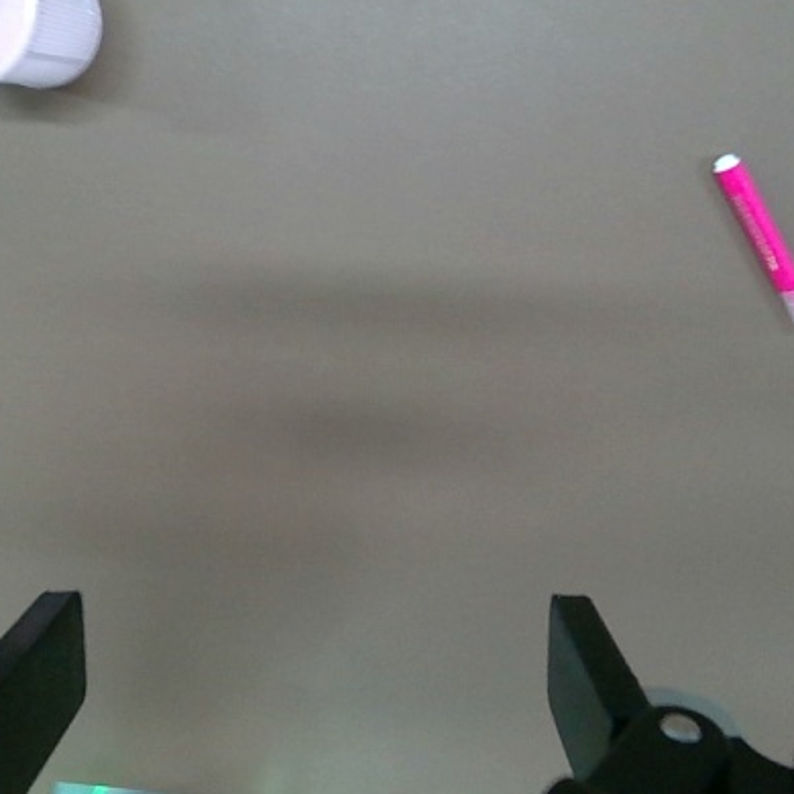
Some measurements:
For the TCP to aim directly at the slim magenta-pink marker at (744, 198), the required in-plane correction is 0.243 m to the right and 0.105 m up.
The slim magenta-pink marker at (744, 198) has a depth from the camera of 0.489 m.
